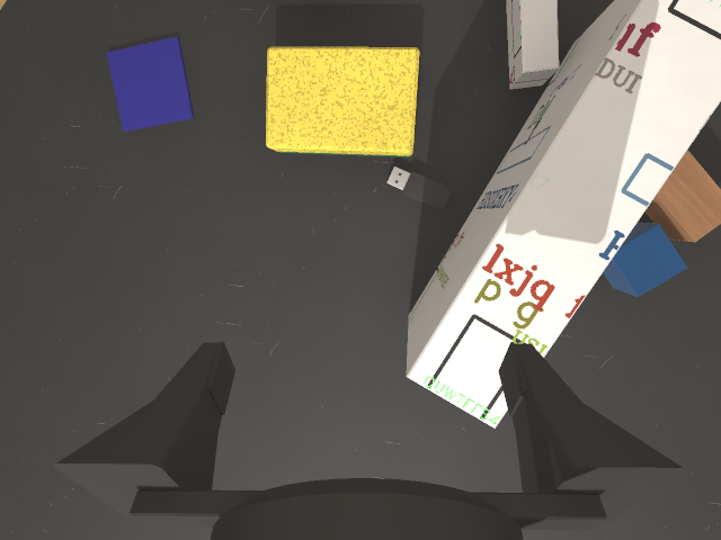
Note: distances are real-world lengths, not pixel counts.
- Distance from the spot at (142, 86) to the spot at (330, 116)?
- 14.2 cm.
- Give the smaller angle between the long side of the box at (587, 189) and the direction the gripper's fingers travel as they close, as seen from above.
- 61 deg.
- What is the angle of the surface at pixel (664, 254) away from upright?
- 90 deg.
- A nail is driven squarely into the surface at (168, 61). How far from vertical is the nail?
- 0 deg.
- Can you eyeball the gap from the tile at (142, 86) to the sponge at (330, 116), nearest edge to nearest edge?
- 6.0 cm.
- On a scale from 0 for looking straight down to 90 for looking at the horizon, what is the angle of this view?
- 11 deg.
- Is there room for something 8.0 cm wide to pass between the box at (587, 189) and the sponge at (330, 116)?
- No.
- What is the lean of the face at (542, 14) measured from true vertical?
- 90 deg.
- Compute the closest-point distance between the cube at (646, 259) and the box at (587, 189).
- 3.3 cm.
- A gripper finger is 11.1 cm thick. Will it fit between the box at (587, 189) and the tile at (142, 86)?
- Yes.
